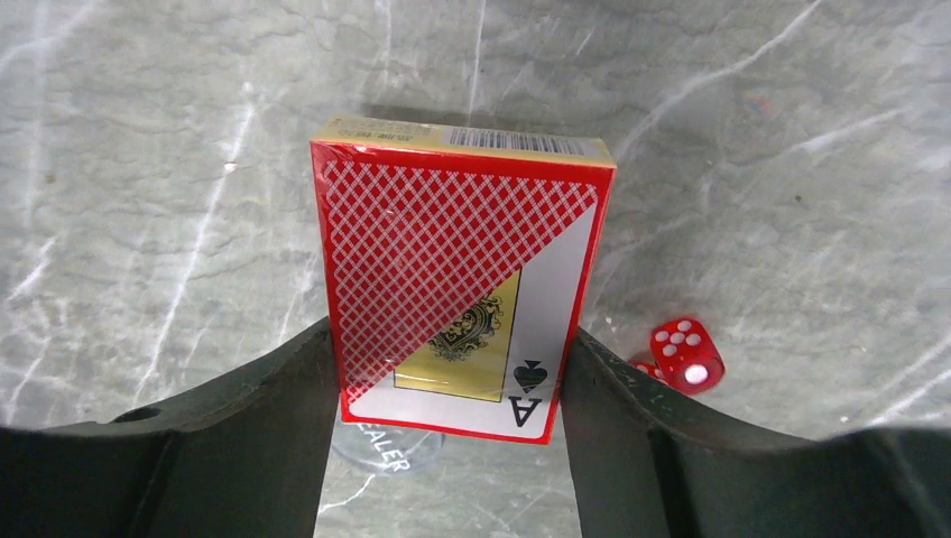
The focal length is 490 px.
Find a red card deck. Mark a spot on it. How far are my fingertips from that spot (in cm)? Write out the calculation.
Where the fingertips would meet: pixel (454, 329), depth ≈ 14.9 cm
Red card deck: pixel (460, 207), depth ≈ 10.7 cm
Forward = object depth - fingertip depth = 10.7 - 14.9 = -4.2 cm
Right of the fingertips ≈ 0.3 cm
Down from the fingertips ≈ -3.2 cm
Total distance = √(forward² + right² + down²) = √((-4.2)² + 0.3² + (-3.2)²) = 5.3 cm
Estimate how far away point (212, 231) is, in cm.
15.4
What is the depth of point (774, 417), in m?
0.18
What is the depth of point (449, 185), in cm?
10.4
